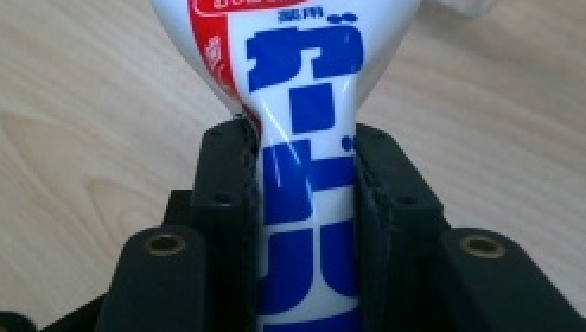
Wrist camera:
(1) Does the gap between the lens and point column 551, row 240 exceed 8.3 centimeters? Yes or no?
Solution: Yes
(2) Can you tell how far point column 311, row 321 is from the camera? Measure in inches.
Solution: 3.3 inches
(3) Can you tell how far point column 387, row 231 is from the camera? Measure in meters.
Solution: 0.076 meters
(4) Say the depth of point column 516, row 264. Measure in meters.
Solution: 0.069 meters
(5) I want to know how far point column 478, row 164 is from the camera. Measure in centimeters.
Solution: 19.1 centimeters
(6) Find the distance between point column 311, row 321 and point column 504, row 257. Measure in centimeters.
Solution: 3.0 centimeters
